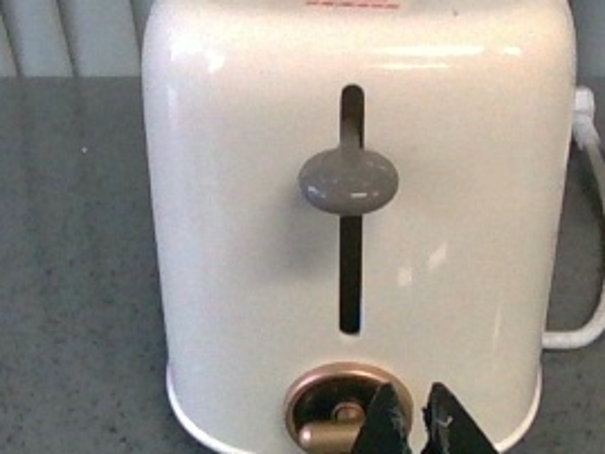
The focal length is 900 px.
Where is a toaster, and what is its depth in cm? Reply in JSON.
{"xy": [360, 129], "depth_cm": 23.0}
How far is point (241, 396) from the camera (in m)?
0.279
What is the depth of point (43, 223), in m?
0.455
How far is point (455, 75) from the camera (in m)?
0.231
